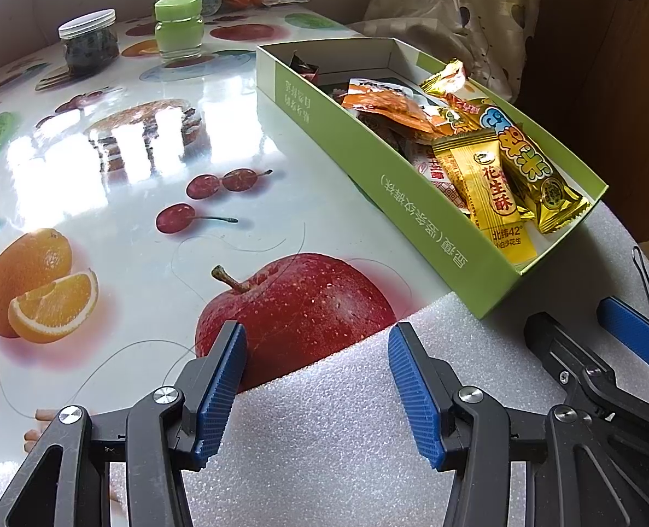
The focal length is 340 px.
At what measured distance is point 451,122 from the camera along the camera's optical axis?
7.60 inches

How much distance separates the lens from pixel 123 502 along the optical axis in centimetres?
7.9

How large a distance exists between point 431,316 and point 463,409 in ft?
0.226

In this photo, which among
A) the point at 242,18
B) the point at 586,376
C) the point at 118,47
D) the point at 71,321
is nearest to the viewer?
the point at 586,376

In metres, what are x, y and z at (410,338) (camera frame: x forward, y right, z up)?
(0.107, 0.028, -0.025)

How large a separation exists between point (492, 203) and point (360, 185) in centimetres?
7.2

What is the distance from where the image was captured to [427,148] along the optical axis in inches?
7.03

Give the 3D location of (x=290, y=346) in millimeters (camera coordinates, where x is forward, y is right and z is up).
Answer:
(128, -13, -32)

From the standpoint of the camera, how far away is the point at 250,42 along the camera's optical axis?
31.2cm

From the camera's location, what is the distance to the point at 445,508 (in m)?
0.091

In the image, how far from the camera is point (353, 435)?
0.348 ft

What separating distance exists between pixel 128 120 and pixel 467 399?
0.261 metres

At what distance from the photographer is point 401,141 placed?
7.11 inches

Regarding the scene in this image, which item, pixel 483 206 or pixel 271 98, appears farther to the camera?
pixel 271 98

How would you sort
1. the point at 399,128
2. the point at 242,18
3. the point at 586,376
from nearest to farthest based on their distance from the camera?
the point at 586,376 < the point at 399,128 < the point at 242,18

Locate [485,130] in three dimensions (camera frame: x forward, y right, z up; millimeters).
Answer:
(163, 92, 74)

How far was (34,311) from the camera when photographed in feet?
0.370

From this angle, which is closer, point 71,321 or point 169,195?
point 71,321

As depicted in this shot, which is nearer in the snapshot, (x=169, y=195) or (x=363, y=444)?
(x=363, y=444)

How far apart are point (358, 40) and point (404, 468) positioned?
317mm

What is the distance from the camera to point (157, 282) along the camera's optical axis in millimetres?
134

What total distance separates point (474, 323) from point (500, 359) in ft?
0.068

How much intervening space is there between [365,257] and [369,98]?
103mm
